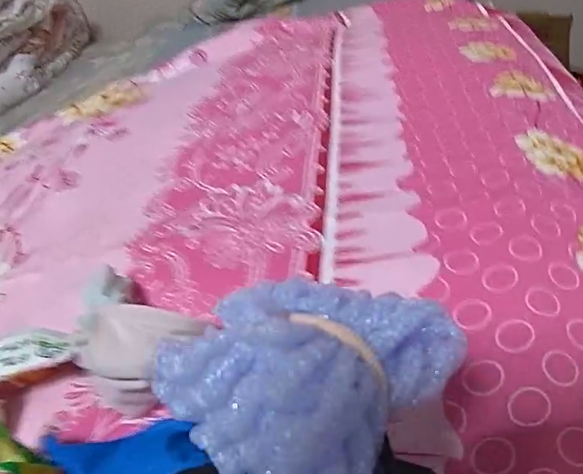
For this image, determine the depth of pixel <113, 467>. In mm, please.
137 millimetres

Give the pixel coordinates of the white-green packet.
<16, 355>

